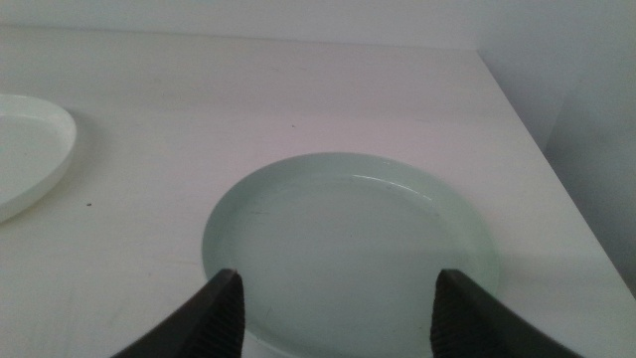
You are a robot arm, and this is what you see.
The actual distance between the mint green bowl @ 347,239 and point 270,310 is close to 8 centimetres.
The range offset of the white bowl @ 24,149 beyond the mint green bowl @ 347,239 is 6 centimetres.
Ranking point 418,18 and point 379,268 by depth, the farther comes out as point 418,18.
